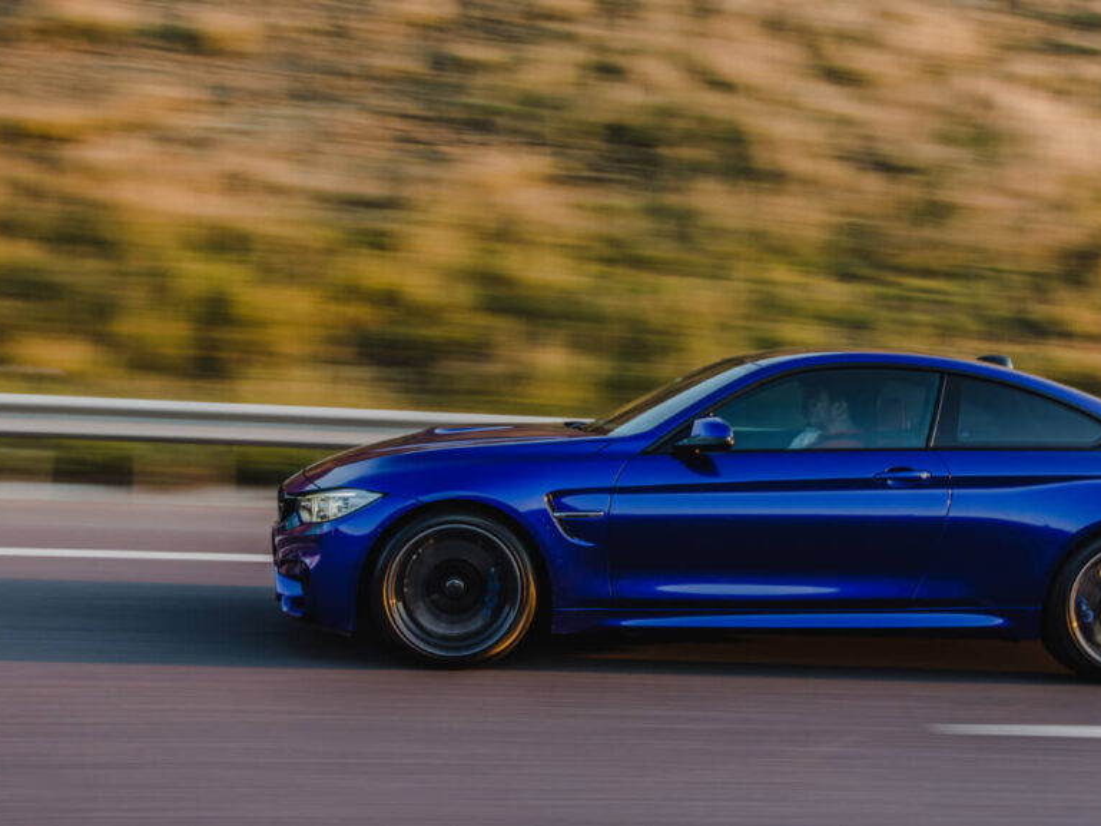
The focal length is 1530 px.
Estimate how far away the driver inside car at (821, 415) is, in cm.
596.5
